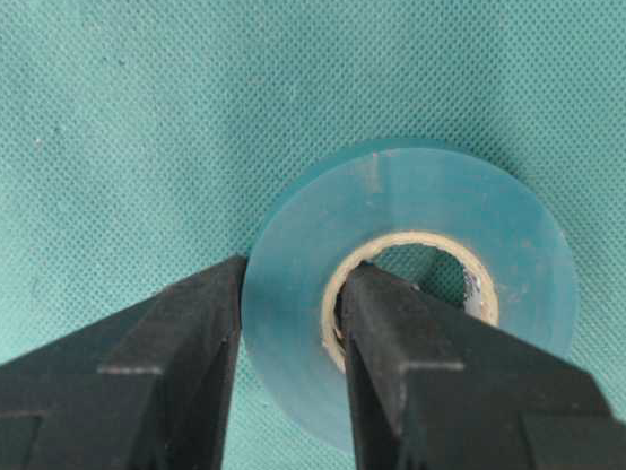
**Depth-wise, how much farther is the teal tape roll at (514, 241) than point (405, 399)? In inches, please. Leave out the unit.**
2.0

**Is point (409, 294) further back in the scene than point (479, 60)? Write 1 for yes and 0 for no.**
0

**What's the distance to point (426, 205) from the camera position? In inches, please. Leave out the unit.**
5.5

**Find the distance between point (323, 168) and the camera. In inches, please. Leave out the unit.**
5.6

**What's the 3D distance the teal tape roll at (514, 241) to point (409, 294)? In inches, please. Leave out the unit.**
1.2

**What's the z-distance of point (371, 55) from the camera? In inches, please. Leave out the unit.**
6.0

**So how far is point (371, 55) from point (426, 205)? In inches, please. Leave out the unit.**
1.4

